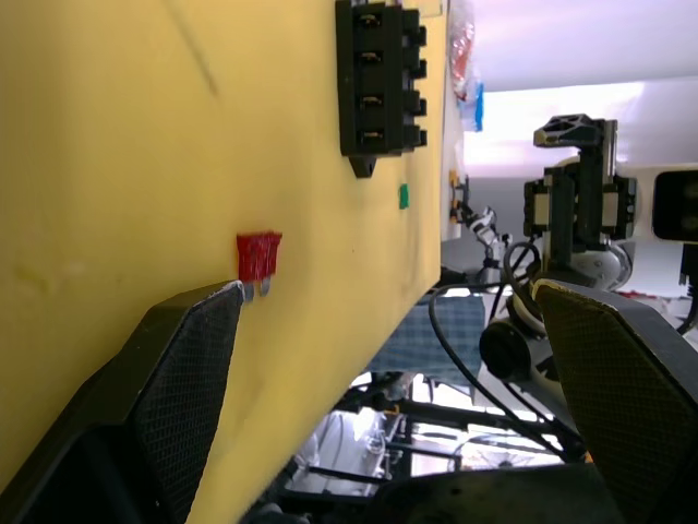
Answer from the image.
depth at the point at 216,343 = 8 centimeters
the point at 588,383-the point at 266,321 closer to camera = the point at 588,383
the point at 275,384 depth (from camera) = 13 centimeters
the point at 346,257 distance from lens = 20 centimeters
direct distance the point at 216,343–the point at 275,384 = 5 centimeters
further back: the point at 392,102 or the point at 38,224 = the point at 392,102
